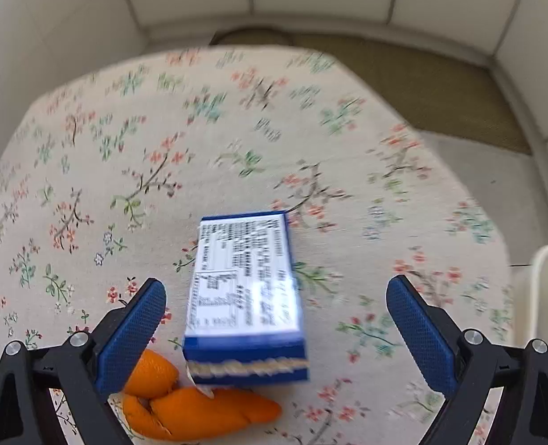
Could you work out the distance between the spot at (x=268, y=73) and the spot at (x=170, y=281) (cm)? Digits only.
20.4
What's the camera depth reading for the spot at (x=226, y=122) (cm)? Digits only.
21.5
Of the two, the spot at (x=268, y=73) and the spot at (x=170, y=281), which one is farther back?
spot at (x=268, y=73)
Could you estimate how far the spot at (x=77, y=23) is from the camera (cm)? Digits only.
41.4
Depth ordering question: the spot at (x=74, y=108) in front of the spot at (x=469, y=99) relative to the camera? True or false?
True
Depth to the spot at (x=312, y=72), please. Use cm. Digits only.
24.1
